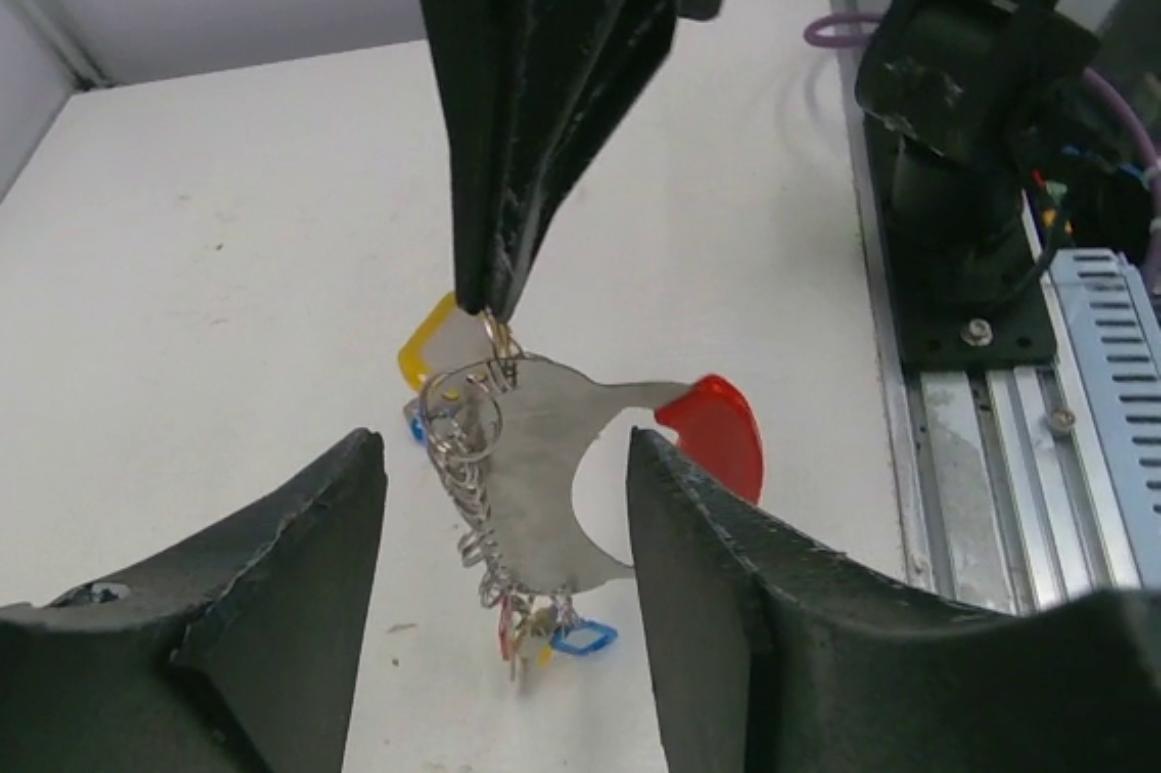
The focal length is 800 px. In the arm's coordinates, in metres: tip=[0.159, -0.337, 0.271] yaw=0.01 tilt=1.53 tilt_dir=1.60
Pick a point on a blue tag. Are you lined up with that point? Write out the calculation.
Blue tag: pixel (569, 643)
Spot straight below the gripper: (655, 734)
Error right in the image ~ -0.036 m
Error up in the image ~ 0.040 m
Image right, in the arm's axes = (cos(yaw), sin(yaw)) = (cos(0.01), sin(0.01)) = (1.000, 0.010)
Image up, in the arm's axes = (-sin(yaw), cos(yaw)) = (-0.010, 1.000)
Move = error right * image right + error up * image up = -0.036 * (1.000, 0.010) + 0.040 * (-0.010, 1.000) = (-0.036, 0.040) m
New position = tip + move = (0.159, -0.337) + (-0.036, 0.040) = (0.123, -0.297) m
Distance to move = sqrt((-0.036)**2 + 0.040**2) = 0.054 m
Lined up (within 0.02 m)? 0.054 >= 0.02, so no
